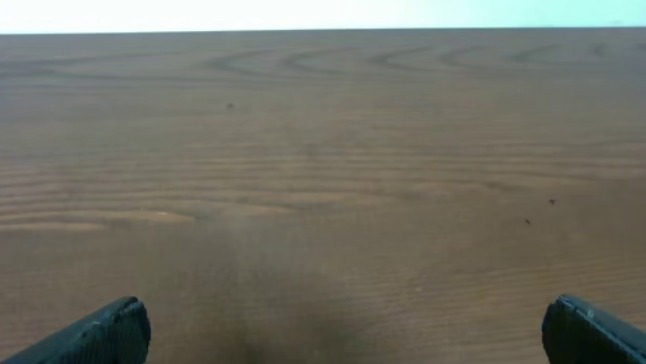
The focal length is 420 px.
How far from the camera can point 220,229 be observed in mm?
315

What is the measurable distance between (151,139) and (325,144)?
0.158 metres

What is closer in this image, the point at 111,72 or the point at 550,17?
the point at 111,72

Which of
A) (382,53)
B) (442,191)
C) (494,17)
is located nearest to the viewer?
(442,191)

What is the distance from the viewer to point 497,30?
24.75 inches

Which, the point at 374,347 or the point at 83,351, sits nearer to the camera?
the point at 83,351

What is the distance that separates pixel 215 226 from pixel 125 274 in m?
0.065

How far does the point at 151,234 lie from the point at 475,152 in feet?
0.944

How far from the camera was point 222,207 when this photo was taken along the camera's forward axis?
13.02 inches

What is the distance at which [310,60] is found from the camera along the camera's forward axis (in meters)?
0.526

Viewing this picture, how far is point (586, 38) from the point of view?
62.2 cm

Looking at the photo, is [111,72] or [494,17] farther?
[494,17]

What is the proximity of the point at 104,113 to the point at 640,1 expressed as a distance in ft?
2.625

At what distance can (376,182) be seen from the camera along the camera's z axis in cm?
35.8

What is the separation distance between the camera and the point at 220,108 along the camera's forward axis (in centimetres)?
43.6

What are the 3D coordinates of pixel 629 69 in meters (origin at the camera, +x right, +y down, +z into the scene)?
(0.420, -0.154, 0.544)

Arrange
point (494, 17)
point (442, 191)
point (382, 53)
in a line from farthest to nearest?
point (494, 17)
point (382, 53)
point (442, 191)

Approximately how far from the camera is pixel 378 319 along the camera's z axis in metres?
0.263

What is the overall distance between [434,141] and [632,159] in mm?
196

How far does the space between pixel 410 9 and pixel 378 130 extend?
0.285 meters

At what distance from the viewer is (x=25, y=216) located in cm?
31.9

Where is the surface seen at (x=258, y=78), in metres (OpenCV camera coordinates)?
(-0.074, -0.119, 0.486)

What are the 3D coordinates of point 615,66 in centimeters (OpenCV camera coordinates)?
(40.3, -15.9, 54.9)
